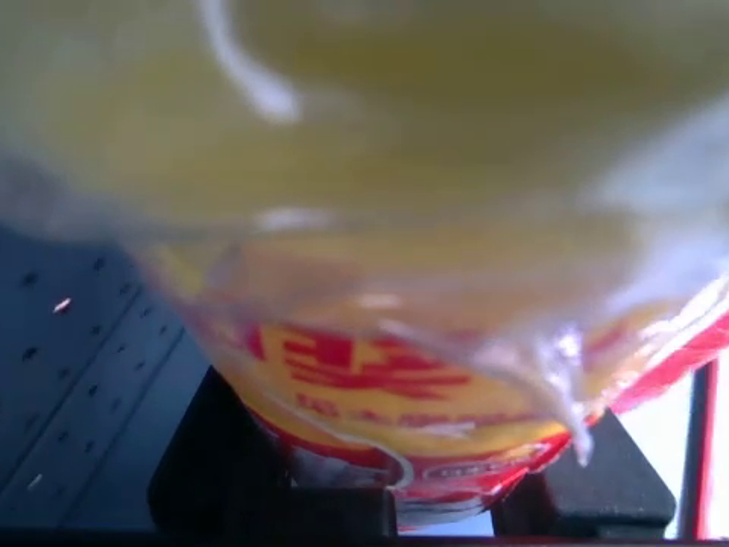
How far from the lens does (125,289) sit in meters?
0.259

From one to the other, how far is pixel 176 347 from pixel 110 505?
0.315ft

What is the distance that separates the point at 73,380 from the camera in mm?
236

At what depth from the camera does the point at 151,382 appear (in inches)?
11.55

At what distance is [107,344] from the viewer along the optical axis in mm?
253

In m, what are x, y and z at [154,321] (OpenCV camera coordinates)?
(-0.125, 0.028, 0.288)

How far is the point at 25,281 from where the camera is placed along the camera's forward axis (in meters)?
0.197

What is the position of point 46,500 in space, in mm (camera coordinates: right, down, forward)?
(-159, 114, 237)

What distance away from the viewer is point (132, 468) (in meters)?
0.274

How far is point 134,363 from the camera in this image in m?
0.277

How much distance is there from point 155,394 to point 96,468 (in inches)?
1.96

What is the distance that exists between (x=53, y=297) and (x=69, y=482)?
4.21 inches

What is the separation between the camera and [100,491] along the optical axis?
265 millimetres

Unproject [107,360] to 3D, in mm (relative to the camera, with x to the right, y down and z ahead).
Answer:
(-137, 46, 256)

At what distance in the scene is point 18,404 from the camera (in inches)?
8.20
